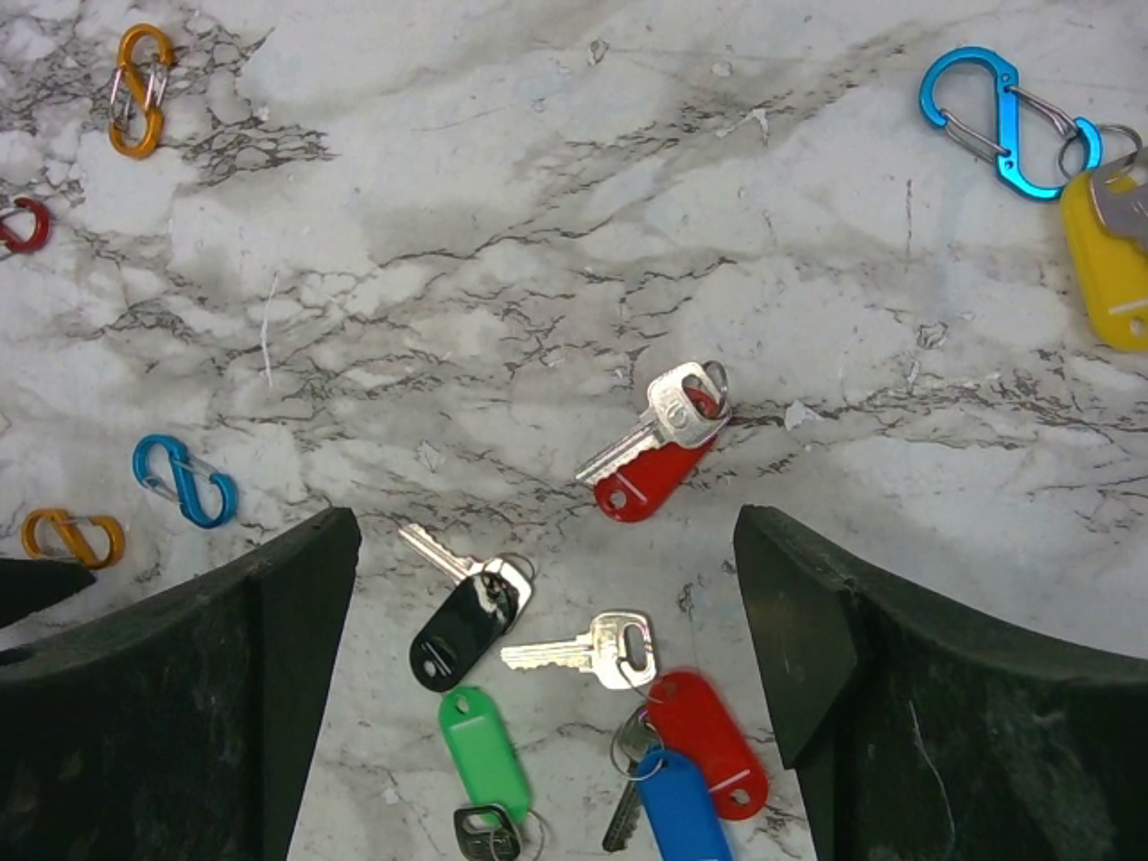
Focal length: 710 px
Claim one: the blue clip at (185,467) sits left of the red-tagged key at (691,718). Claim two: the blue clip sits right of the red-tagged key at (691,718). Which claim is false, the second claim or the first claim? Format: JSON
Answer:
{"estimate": "the second claim"}
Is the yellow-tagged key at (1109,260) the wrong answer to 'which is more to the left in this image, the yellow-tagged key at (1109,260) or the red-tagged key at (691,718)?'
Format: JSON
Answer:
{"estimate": "yes"}
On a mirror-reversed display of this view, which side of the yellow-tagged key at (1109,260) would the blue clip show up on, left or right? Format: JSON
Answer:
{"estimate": "right"}
